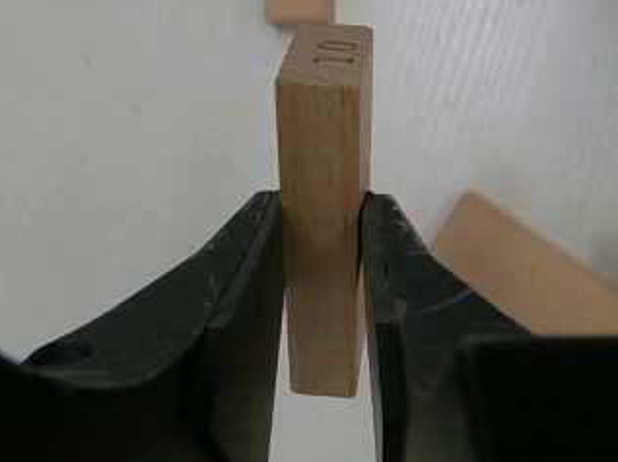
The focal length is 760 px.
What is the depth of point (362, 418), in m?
0.293
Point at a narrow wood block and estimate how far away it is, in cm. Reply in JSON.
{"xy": [325, 78], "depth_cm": 12.3}
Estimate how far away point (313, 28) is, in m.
0.138
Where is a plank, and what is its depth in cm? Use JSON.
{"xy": [519, 270], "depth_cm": 26.7}
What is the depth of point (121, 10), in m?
0.331
